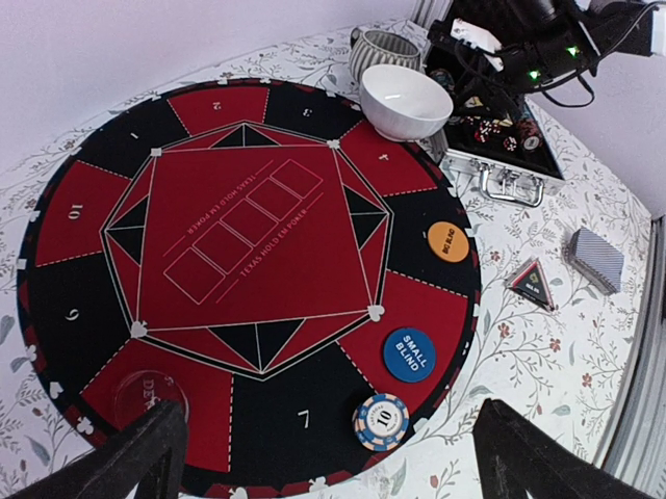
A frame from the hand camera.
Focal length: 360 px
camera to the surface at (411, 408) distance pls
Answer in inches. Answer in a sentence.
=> Measured from the camera, the surface at (411, 408) is 10 inches away.
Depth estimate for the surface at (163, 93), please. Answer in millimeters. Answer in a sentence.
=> From the viewpoint of this photo, the surface at (163, 93) is 413 millimeters away.
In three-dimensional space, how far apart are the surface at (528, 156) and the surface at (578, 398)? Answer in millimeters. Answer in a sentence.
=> A straight line from the surface at (528, 156) to the surface at (578, 398) would be 344 millimeters long.
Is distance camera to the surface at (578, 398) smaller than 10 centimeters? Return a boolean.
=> false
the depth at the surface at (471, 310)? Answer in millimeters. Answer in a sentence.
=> Seen from the camera, the surface at (471, 310) lies at a depth of 326 millimeters.
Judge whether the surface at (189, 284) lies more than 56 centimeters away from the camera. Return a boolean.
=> false
